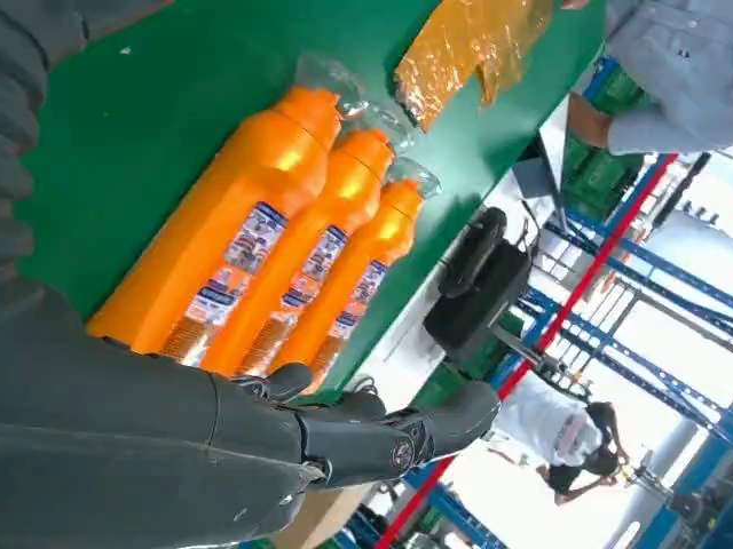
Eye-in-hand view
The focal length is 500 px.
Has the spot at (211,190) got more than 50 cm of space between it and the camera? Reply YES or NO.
NO
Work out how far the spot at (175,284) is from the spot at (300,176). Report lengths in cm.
Somewhere around 11.6 cm.
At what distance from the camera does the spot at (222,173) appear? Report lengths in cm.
Its depth is about 35.0 cm.
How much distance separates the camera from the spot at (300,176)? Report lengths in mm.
Looks like 361 mm.
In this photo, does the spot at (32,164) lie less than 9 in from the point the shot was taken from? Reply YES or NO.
NO
